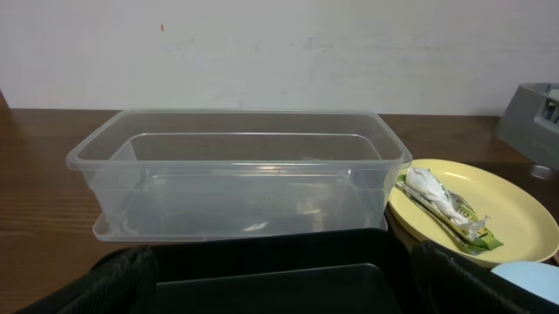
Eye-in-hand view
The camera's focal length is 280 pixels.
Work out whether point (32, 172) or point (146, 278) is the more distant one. Point (32, 172)
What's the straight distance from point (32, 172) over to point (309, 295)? 435 mm
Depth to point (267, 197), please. 276 mm
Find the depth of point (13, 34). 530 mm
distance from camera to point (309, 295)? 256 mm
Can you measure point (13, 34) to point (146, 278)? 691 mm
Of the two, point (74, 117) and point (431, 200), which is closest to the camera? Point (431, 200)
